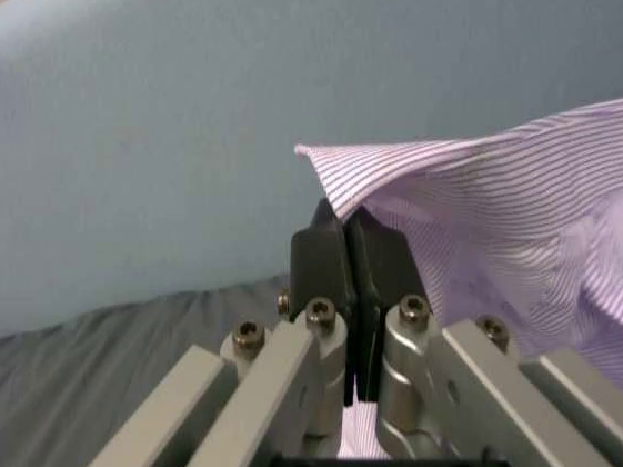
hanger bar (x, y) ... not in the image
